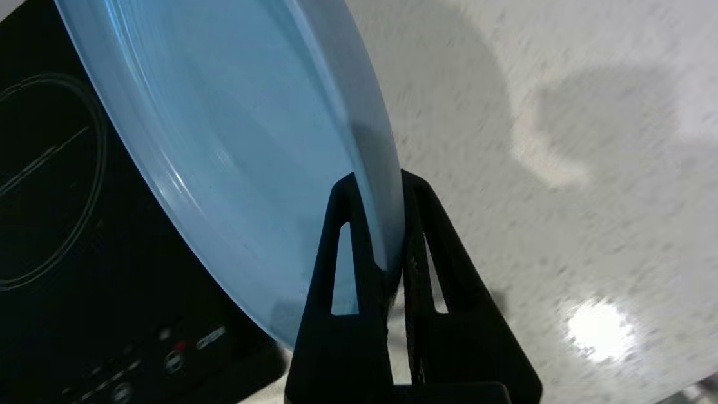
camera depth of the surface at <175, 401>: 275mm
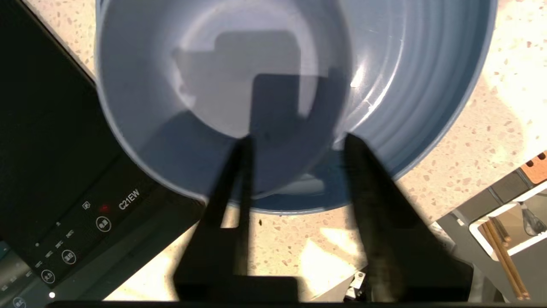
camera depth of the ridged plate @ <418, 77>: 145mm
